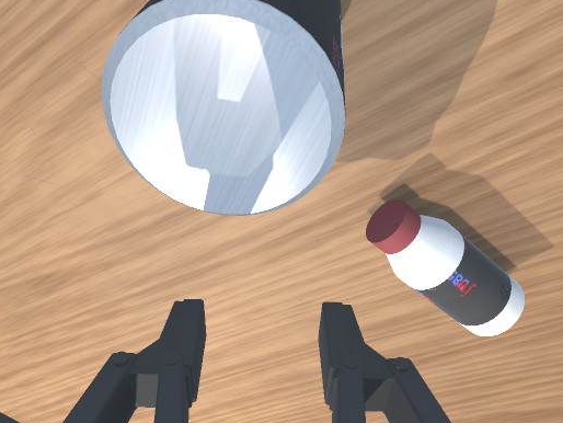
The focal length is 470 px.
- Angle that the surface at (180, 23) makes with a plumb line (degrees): 89
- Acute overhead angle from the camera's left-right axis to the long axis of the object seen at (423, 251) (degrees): 41
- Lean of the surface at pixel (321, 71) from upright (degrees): 46
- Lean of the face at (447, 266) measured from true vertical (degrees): 59
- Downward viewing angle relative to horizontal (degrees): 50
